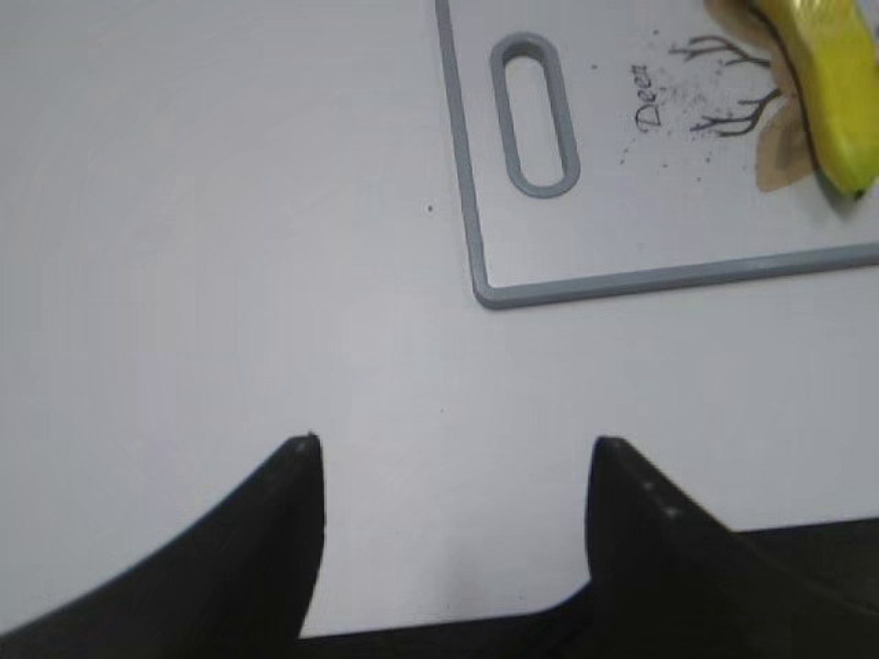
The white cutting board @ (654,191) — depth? Somewhere near 36.8cm.
